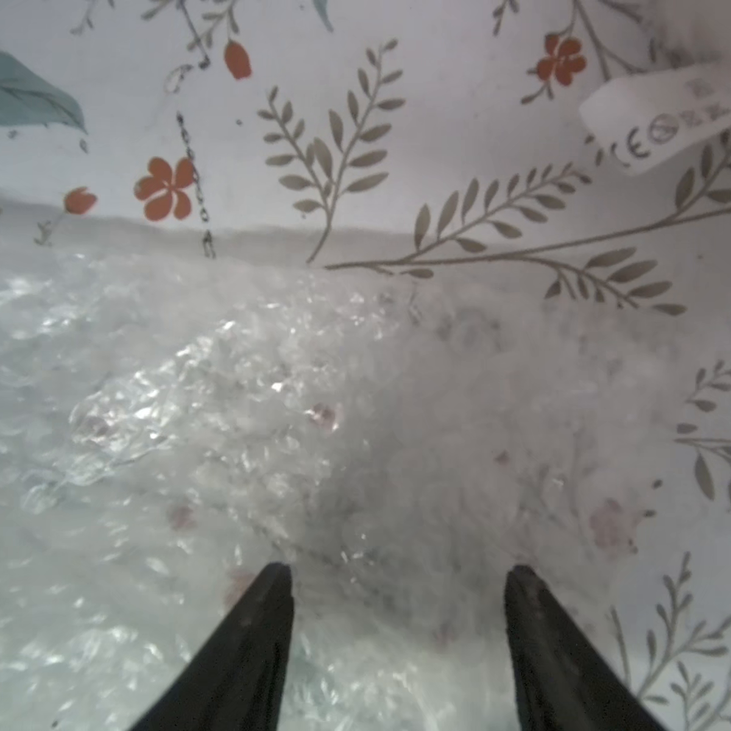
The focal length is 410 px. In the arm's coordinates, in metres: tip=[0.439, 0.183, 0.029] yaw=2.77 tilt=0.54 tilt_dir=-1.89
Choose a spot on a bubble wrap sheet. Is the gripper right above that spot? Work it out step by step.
Bubble wrap sheet: pixel (7, 443)
Spot straight below the gripper: (402, 570)
Offset right in the image ≈ -0.105 m
Offset up in the image ≈ 0.029 m
Image right, in the arm's axes = (cos(yaw), sin(yaw)) = (cos(2.77), sin(2.77)) = (-0.932, 0.363)
Image up, in the arm's axes = (-sin(yaw), cos(yaw)) = (-0.363, -0.932)
Move = offset right * image right + offset up * image up = -0.105 * (-0.932, 0.363) + 0.029 * (-0.363, -0.932) = (0.087, -0.065) m
Target = tip + move = (0.439, 0.183) + (0.087, -0.065) = (0.526, 0.118) m
Length of the move = sqrt(0.087^2 + (-0.065)^2) = 0.109 m
Lined up (within 0.02 m)? 0.109 >= 0.02, so no
